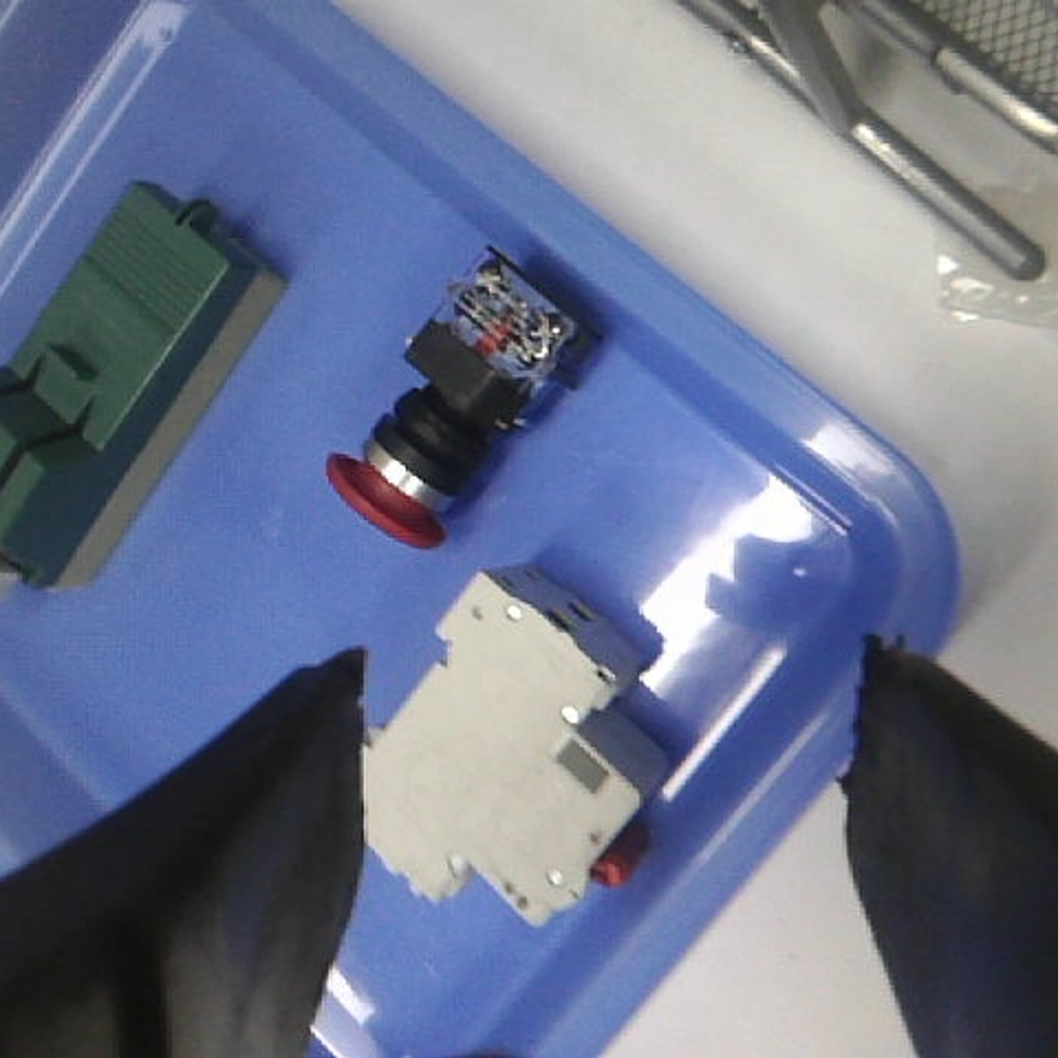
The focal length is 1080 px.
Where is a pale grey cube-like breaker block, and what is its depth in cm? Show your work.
Pixel: (521, 748)
Edges: (416, 894), (605, 625)
Size in pixels = sqrt((605 - 416)**2 + (894 - 625)**2) = 329 px
Physical size ~ 8.2 cm
Distance from the camera = focal length * physical size / size in pixels = 1080 * 8.2 / 329 = 26.9 cm
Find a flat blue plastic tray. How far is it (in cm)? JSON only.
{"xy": [818, 497], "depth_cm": 27.9}
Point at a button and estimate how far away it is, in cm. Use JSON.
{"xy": [457, 400], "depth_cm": 28.1}
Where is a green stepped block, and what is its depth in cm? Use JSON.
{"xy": [82, 400], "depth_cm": 31.3}
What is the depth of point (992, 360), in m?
0.28
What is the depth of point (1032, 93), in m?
0.21
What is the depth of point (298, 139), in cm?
33.0
